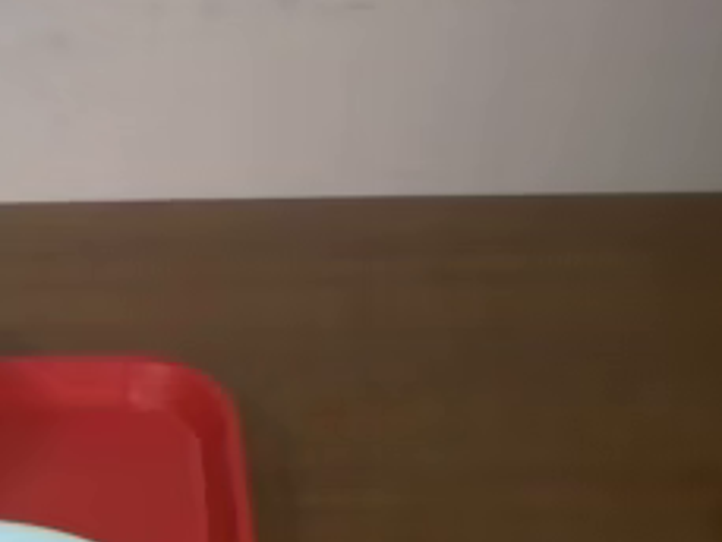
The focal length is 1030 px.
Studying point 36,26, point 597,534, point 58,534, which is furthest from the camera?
point 36,26

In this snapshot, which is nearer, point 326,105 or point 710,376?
point 710,376

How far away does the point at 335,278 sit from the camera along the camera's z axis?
1.761 ft

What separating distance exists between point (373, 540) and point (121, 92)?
33.0cm

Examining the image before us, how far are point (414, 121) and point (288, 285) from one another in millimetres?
150

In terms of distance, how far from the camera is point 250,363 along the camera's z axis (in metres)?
0.459

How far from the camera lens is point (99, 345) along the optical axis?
463 millimetres

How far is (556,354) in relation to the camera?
0.484 m

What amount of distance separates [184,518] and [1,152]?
318 millimetres

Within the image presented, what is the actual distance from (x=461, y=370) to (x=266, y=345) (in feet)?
0.283

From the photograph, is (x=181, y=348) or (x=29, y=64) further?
(x=29, y=64)

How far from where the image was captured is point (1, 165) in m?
0.592

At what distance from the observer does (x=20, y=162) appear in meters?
0.593

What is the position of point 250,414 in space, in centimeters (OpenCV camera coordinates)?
(-4.6, 5.9, 42.4)

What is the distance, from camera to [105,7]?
0.563 m

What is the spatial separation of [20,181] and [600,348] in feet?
1.109

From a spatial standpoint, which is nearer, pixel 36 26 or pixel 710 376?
pixel 710 376

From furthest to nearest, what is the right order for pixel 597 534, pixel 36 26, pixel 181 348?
pixel 36 26, pixel 181 348, pixel 597 534

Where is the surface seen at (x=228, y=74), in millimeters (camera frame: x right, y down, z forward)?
(-77, -113, 592)

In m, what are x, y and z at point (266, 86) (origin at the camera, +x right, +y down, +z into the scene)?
(-0.056, -0.106, 0.600)

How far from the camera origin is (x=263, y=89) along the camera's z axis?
600 millimetres

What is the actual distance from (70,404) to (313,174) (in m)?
0.261

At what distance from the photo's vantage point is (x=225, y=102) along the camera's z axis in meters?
0.600
